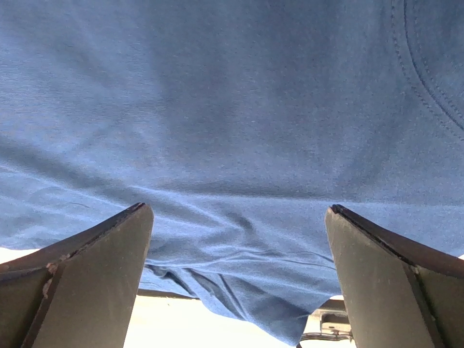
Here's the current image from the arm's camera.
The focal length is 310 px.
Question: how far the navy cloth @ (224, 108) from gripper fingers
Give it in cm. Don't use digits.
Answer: five centimetres

